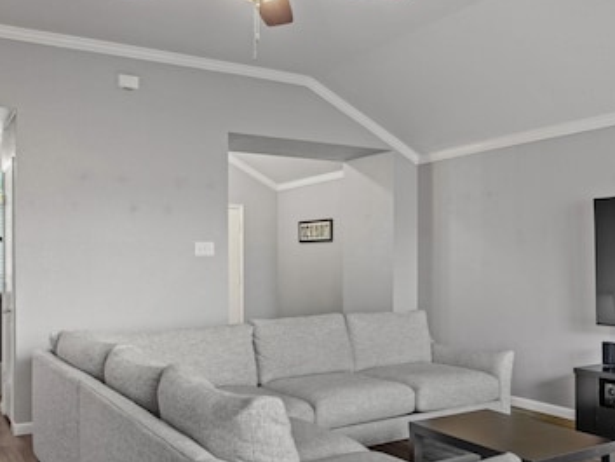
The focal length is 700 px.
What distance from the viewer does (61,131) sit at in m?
5.10

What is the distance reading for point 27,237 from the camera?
16.2ft

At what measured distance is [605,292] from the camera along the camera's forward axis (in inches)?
177

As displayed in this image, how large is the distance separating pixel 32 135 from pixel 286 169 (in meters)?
4.10

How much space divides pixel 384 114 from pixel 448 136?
1.96 ft

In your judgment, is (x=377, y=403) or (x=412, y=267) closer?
(x=377, y=403)

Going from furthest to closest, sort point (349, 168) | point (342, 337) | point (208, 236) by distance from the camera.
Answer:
point (349, 168) > point (208, 236) > point (342, 337)

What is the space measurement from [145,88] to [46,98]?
68 cm

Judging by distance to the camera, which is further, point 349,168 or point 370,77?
point 349,168

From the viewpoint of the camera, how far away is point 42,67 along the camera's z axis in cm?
508

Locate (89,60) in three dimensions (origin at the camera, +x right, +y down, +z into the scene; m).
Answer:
(-1.52, -1.20, 5.22)

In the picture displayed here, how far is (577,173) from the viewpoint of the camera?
4.92 m

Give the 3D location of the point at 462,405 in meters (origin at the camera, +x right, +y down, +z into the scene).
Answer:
(0.95, 1.07, 4.16)

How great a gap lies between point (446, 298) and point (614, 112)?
2.31 meters

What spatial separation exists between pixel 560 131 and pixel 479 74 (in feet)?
2.49

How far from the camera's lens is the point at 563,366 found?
196 inches

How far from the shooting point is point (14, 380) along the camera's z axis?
4921mm

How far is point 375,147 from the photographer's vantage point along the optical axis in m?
6.36

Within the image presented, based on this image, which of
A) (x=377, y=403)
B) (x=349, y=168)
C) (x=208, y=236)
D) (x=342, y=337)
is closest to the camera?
(x=377, y=403)

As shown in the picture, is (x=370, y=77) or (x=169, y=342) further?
(x=370, y=77)

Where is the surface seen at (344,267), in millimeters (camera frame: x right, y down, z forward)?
(382, 375, 7099)

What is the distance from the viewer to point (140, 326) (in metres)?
5.24

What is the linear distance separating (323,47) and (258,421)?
3.79 meters
